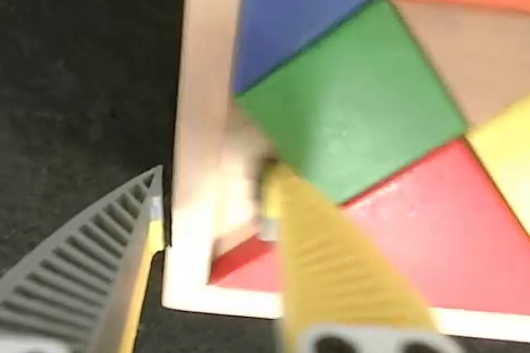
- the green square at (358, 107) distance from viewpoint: 0.107m.
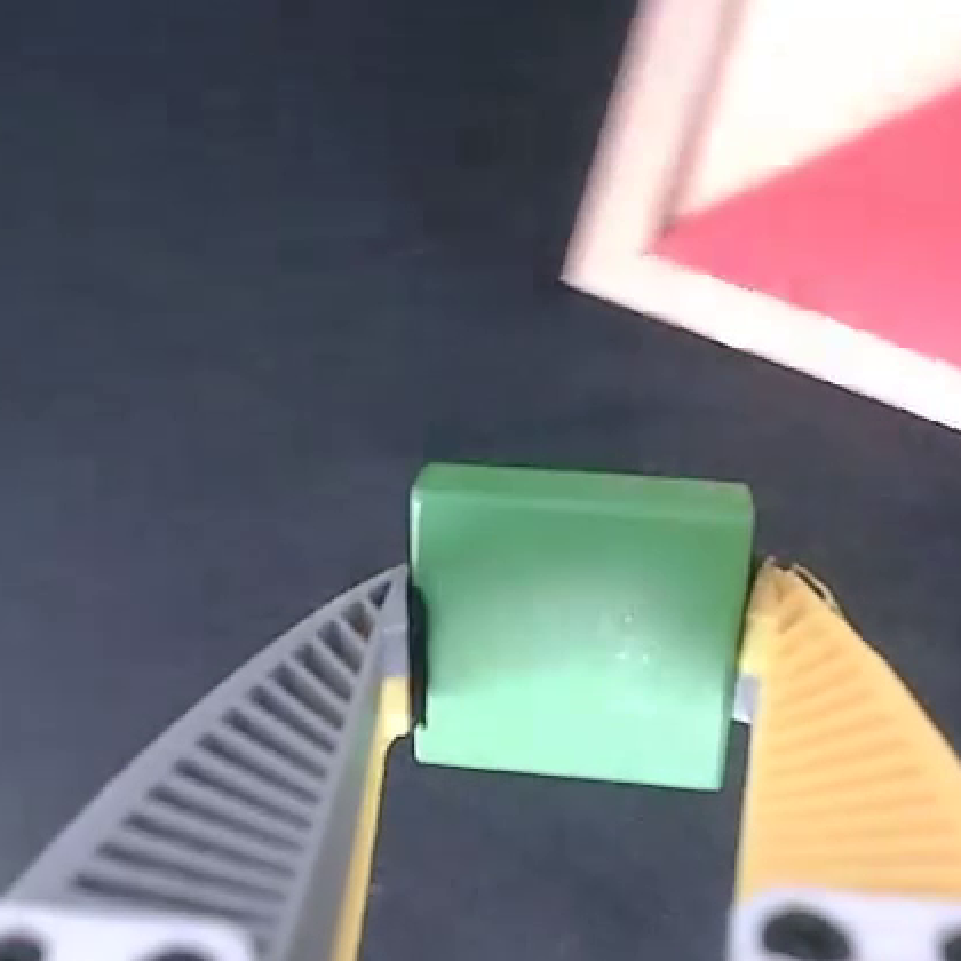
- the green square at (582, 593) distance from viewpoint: 0.119m.
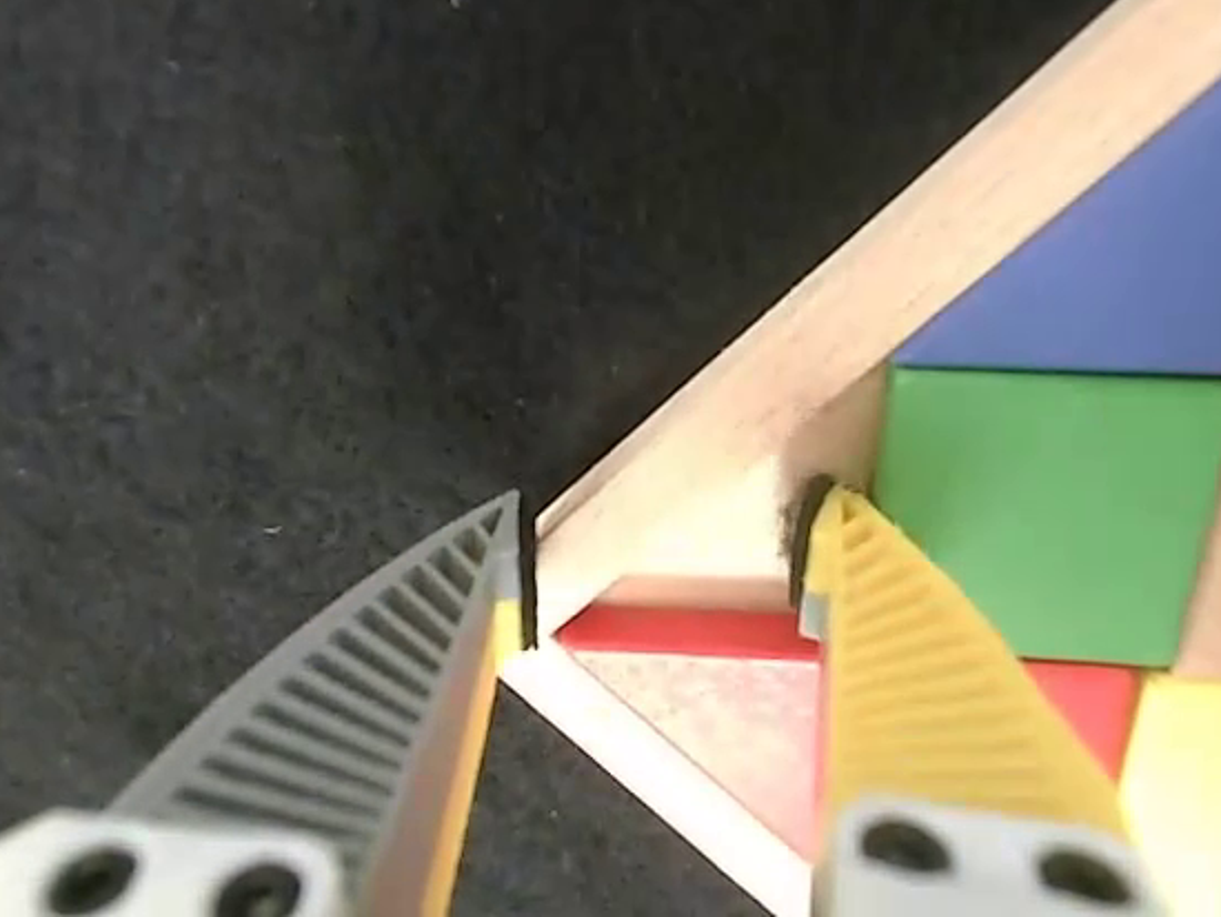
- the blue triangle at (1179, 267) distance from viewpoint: 0.105m.
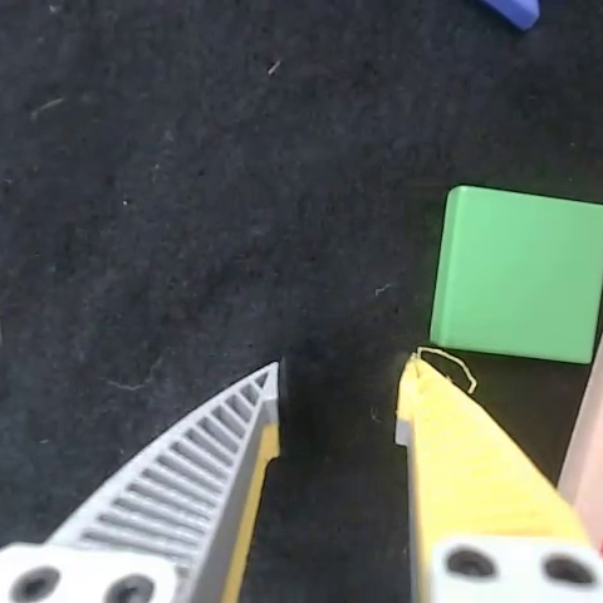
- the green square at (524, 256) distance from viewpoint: 0.122m.
